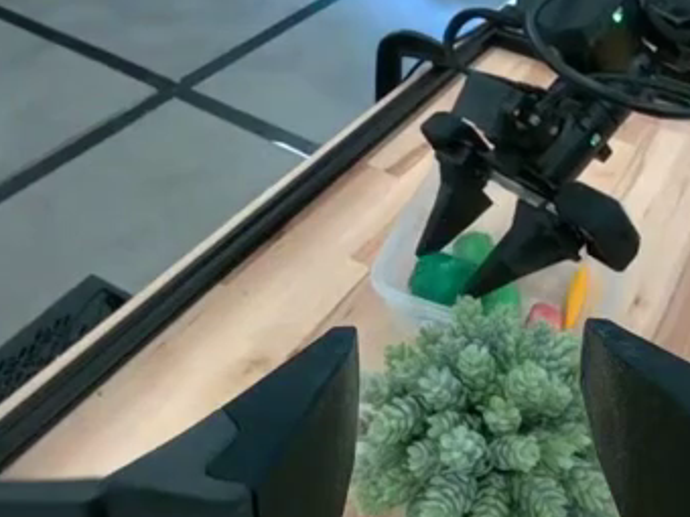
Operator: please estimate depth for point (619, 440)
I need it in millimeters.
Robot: Depth: 87 millimeters.
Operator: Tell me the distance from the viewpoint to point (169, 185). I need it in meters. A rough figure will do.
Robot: 2.00 meters from the camera.
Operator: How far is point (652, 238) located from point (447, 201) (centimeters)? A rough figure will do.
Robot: Around 23 centimeters, point to point.
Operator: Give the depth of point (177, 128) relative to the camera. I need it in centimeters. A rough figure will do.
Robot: It's 221 centimeters away.
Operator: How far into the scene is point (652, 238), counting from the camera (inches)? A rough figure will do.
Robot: Around 23 inches.
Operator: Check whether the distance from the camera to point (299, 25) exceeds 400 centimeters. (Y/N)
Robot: N
